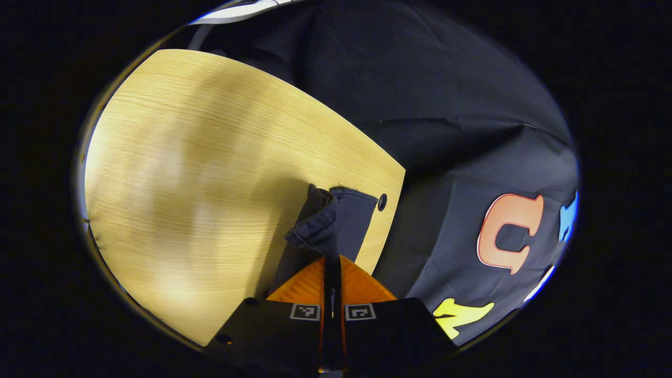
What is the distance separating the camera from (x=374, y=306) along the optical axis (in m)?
0.065

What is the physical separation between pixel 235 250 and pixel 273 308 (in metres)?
0.147

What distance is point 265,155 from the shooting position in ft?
0.597

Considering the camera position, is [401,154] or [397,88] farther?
[401,154]

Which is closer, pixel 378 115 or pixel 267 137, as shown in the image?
pixel 267 137

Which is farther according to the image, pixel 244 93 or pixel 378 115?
pixel 378 115

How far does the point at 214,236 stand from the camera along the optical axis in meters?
0.152

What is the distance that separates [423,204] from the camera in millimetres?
459

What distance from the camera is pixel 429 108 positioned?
1.390 ft

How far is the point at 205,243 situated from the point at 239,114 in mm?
170

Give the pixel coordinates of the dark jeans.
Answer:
(336, 223)

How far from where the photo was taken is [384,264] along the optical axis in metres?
0.502

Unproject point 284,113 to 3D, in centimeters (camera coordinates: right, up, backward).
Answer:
(-6.3, 11.4, -18.3)

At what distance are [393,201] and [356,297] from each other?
445 mm

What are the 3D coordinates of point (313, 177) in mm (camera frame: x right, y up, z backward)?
(-31, 25, -244)

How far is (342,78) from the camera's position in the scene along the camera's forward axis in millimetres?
468

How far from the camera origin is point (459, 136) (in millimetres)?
400

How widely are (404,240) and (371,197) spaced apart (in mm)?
231

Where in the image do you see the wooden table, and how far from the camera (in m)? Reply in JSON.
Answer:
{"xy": [210, 173], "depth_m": 0.139}
